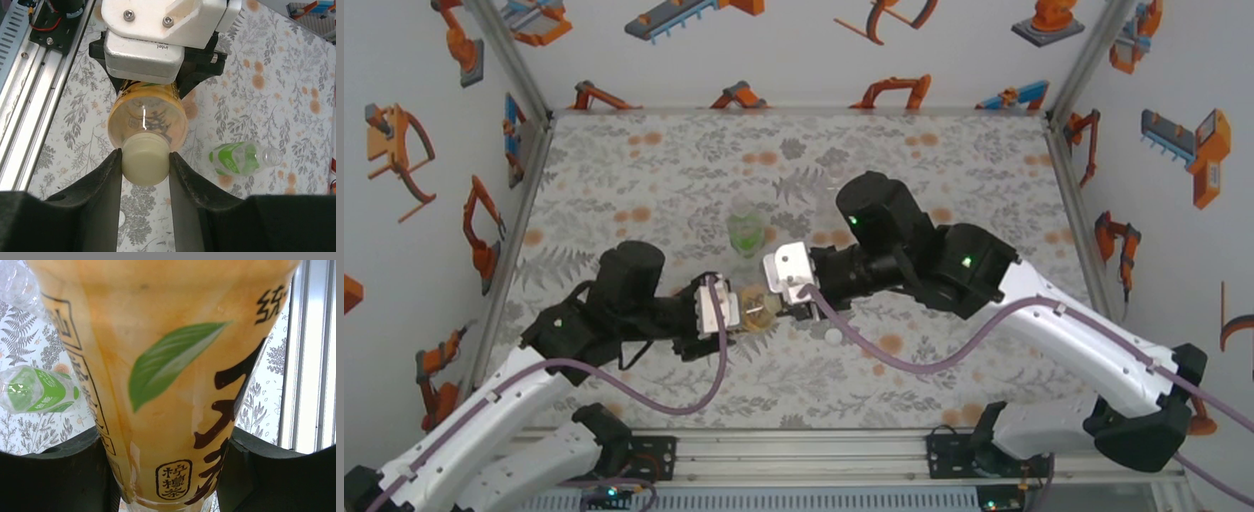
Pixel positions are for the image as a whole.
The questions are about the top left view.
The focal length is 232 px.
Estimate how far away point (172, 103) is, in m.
0.164
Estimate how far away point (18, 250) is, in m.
0.037
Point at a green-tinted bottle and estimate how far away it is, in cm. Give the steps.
Position in the image: (242, 158)
Opposite edges: (243, 141), (247, 175)
Apparent size = sqrt((247 - 243)^2 + (175 - 141)^2) = 34 px
True size ≈ 6.0 cm
Distance = focal length * true size / apparent size = 232 * 6.0 / 34 = 40.9 cm
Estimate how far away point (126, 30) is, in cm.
11.6
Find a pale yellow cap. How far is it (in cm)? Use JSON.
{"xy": [145, 158], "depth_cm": 13.8}
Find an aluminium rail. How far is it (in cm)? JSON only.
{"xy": [18, 92], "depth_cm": 40.1}
